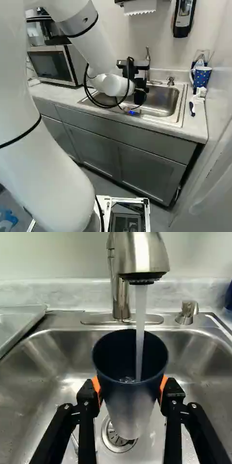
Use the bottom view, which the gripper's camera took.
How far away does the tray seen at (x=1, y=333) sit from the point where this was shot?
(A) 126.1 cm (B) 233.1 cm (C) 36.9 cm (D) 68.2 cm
(C)
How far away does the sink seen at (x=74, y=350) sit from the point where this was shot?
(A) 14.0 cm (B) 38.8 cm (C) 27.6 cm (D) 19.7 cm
(B)
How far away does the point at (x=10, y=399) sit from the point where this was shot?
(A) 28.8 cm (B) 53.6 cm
(A)
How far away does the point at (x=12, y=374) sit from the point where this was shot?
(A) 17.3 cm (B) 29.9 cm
(B)
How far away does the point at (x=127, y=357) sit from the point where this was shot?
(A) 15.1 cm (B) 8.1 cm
(A)
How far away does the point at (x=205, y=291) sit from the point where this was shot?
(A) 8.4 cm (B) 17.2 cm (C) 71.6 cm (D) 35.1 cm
(D)
